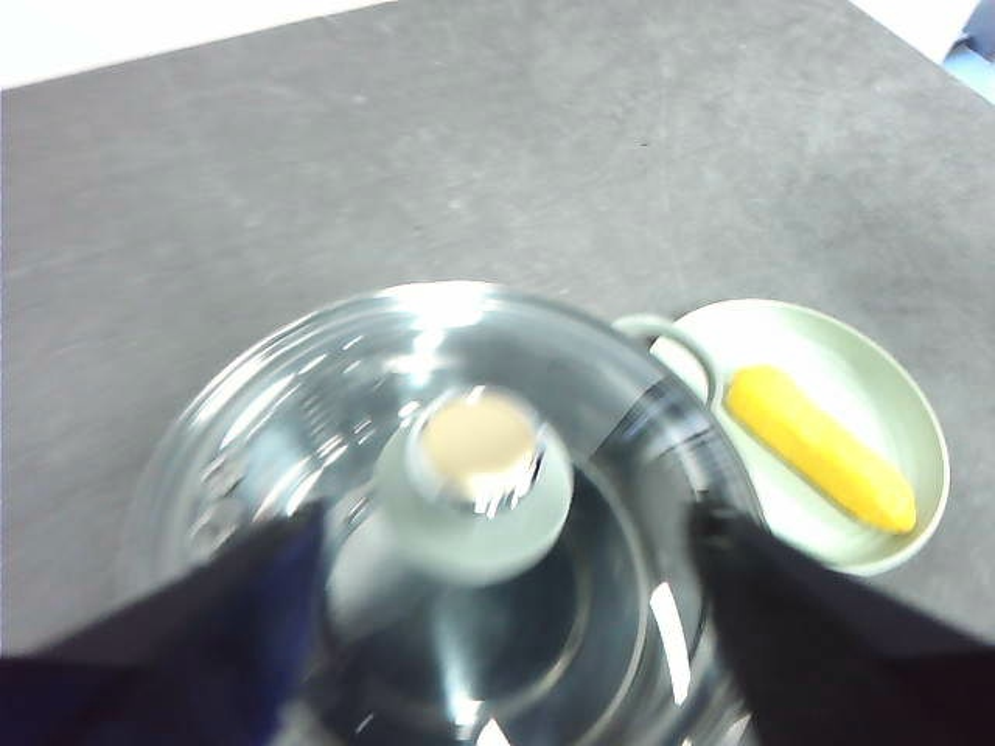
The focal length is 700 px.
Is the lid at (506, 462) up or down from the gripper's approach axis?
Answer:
down
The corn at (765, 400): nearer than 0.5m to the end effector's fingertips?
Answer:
Yes
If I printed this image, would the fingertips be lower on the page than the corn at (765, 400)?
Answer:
Yes
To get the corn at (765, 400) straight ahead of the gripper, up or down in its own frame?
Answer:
down
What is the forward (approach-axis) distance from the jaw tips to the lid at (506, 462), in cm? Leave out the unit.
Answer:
9.0
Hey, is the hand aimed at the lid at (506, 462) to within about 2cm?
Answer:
No
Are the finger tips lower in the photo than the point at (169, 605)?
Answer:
No
